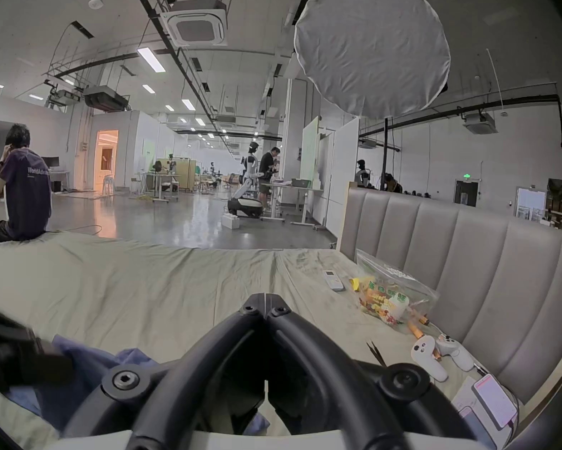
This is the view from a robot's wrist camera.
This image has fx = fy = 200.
depth reading for the spot at pixel (158, 116)	596 cm
sensor-to-spot at pixel (407, 103) distance	82 cm
3D distance between the spot at pixel (255, 148) and the spot at pixel (422, 174)	623 cm
camera depth of the spot at pixel (422, 174)	622 cm
camera proximity the spot at pixel (255, 148) vs the spot at pixel (255, 93)	the spot at pixel (255, 148)
Euclidean the spot at pixel (407, 103)–the spot at pixel (122, 325)	145 cm
depth of the spot at pixel (122, 325)	35 cm
